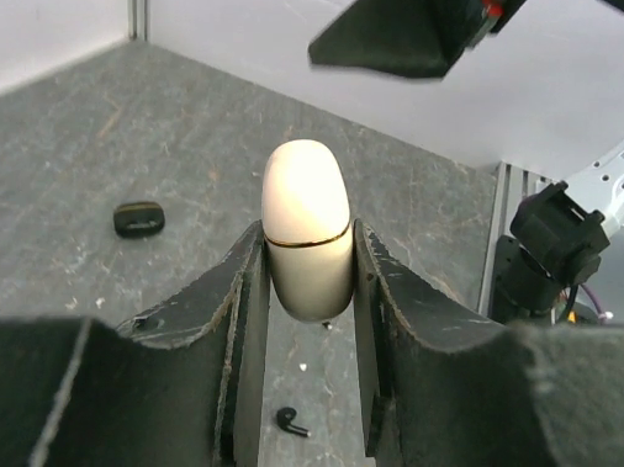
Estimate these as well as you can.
> I'm curious how wide the black case at [139, 219] is.
A) 0.225 m
B) 0.468 m
C) 0.108 m
D) 0.052 m
D
> Depth reading at the black case at [139, 219]?
A) 0.523 m
B) 0.245 m
A
